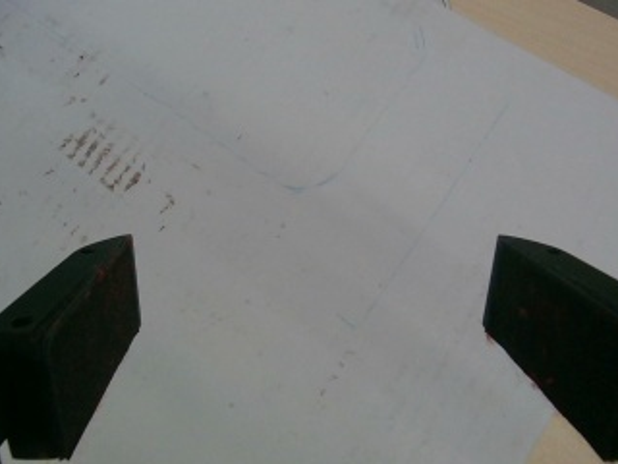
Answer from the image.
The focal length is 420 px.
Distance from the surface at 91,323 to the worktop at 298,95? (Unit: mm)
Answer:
around 274 mm
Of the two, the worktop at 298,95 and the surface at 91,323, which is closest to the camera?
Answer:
the surface at 91,323
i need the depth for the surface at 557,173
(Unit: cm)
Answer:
around 30.5 cm
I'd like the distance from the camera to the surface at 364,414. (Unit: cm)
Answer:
around 25.4 cm
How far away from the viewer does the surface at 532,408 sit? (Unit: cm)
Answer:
around 25.8 cm
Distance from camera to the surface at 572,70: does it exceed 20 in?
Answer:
nope
